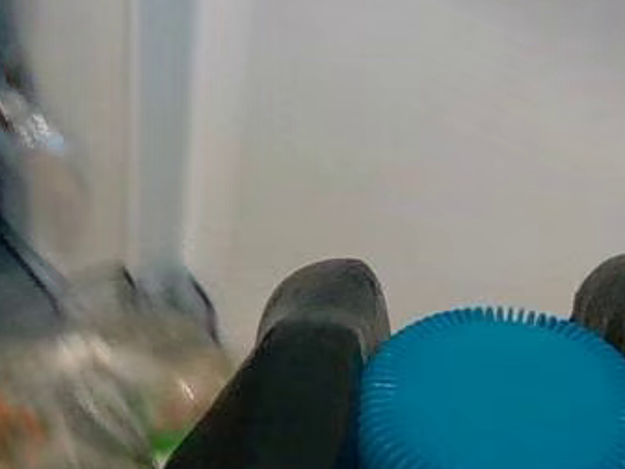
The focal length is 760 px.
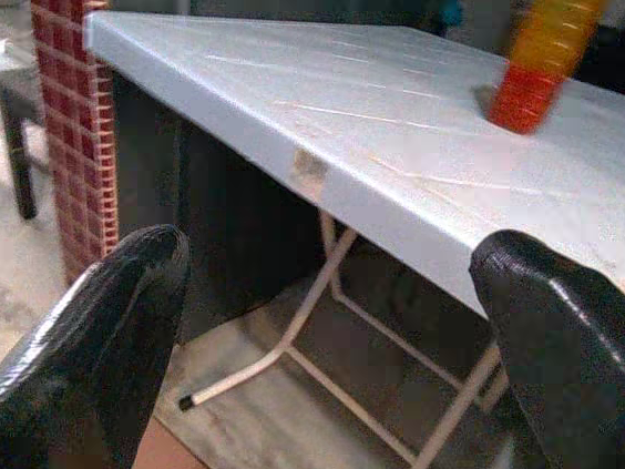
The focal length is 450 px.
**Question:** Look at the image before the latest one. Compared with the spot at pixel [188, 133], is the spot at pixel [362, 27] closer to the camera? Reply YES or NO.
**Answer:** YES

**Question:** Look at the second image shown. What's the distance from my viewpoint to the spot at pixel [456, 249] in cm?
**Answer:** 27.1 cm

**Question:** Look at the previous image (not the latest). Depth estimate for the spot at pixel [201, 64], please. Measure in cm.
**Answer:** 32.8 cm

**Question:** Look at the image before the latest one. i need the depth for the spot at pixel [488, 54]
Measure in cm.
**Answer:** 22.9 cm

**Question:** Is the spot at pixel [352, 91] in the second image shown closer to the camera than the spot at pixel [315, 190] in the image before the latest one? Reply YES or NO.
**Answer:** NO

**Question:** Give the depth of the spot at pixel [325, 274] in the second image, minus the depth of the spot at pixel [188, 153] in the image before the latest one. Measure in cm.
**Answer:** 49.6 cm

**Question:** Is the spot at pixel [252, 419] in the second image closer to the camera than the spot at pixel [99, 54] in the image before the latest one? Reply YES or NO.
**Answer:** NO

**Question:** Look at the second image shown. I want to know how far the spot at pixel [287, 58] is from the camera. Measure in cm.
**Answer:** 51.0 cm

